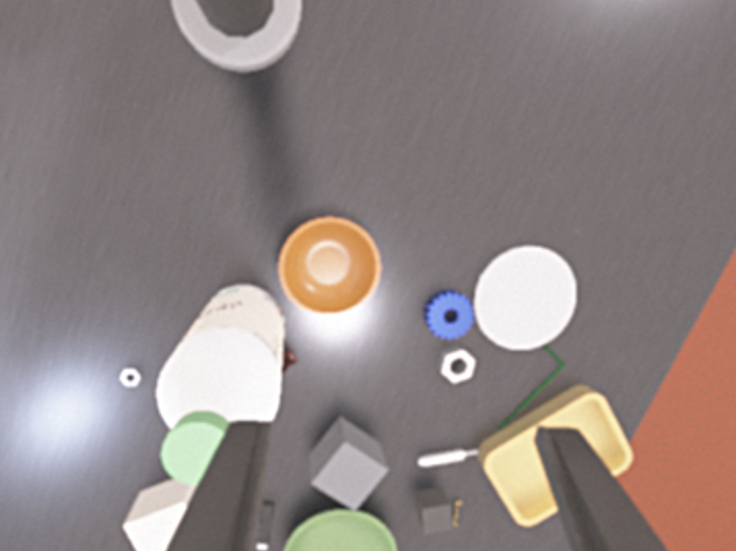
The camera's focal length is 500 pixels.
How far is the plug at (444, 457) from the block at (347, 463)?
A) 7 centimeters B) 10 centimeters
B)
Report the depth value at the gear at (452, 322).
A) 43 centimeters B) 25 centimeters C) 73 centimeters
A)
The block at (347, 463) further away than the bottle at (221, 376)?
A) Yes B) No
A)
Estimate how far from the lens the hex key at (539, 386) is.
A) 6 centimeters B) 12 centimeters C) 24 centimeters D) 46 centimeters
D)
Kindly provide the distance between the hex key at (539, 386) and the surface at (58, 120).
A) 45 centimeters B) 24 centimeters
A)
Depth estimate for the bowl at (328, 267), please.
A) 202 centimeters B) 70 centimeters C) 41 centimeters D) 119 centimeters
C)
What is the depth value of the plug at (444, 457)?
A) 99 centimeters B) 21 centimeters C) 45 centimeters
C)
